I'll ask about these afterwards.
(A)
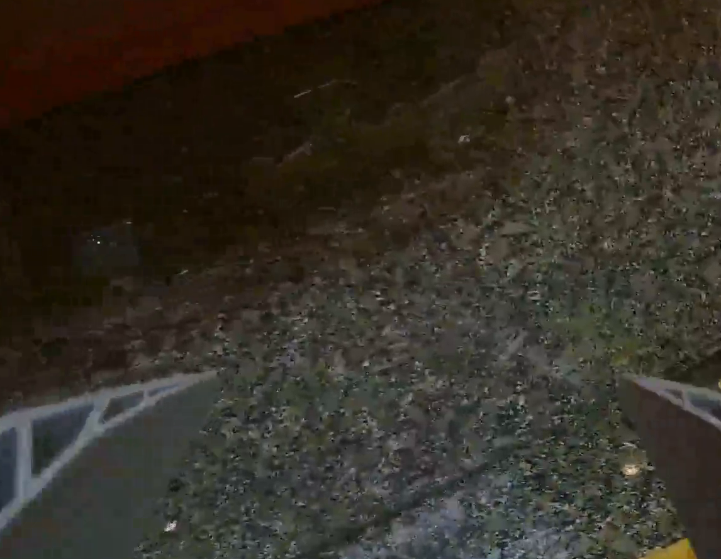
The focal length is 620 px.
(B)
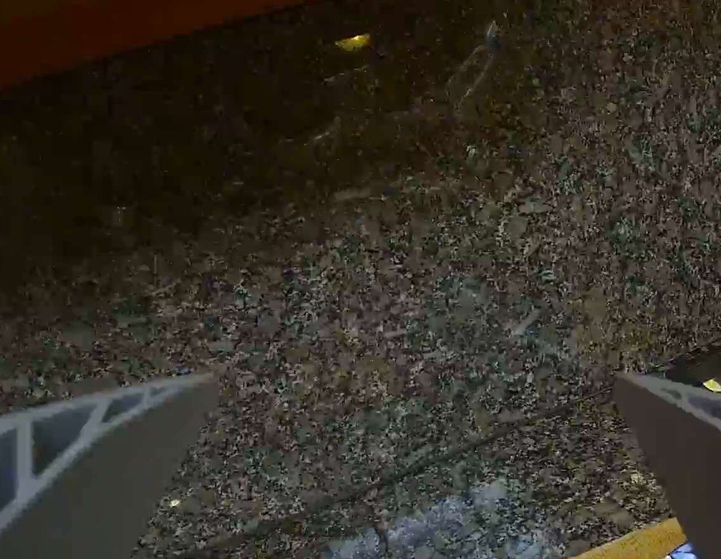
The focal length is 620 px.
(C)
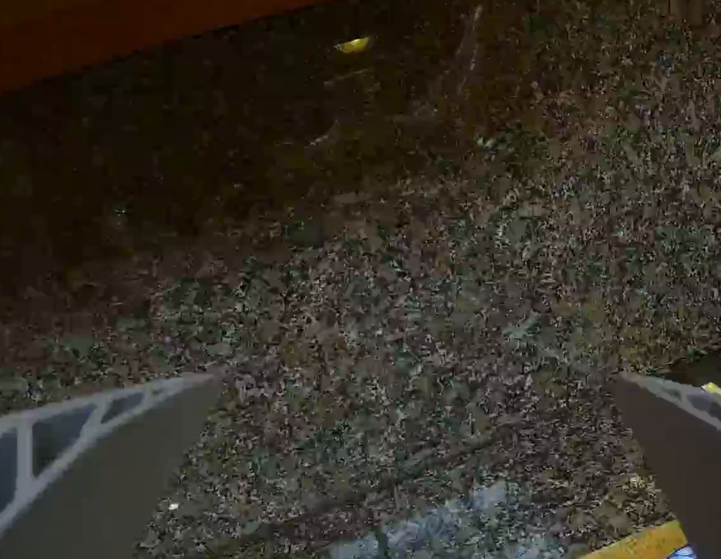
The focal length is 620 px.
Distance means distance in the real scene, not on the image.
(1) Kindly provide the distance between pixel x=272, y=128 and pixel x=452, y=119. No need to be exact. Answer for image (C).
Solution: Straight line: 0.17 metres.
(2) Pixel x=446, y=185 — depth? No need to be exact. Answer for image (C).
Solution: Close to 0.57 metres.
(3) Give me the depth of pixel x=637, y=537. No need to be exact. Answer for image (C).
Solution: I'd estimate 0.42 metres.
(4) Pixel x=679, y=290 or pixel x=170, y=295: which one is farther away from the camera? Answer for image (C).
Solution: Pixel x=679, y=290 is further away.
